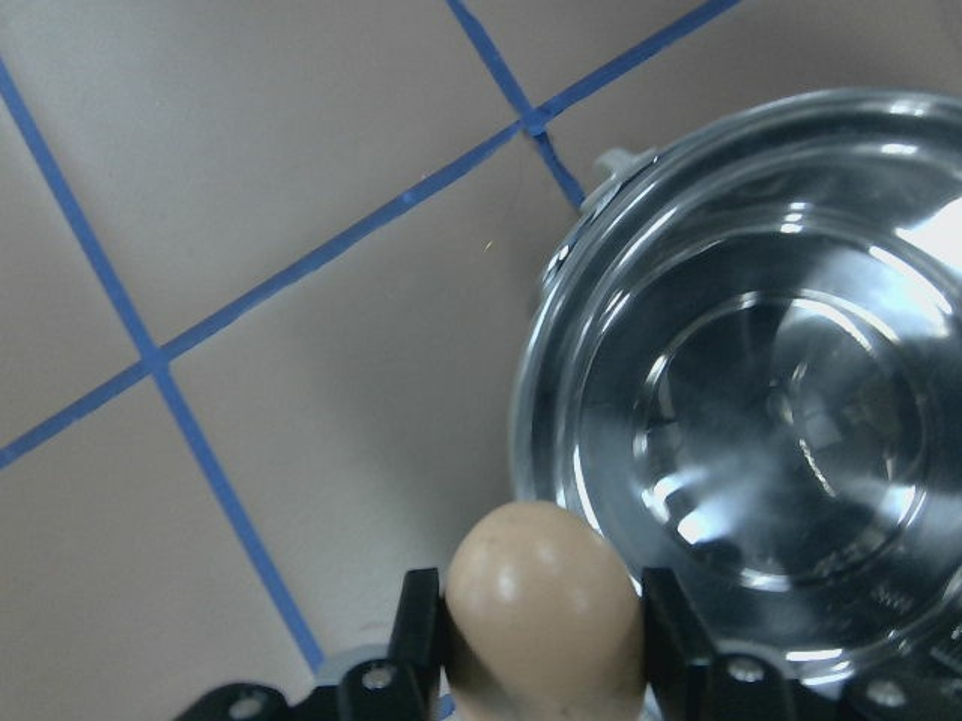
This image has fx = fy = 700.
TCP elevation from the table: 19 centimeters
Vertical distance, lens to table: 36 centimeters
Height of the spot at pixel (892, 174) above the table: 11 centimeters
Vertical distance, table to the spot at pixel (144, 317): 0 centimeters
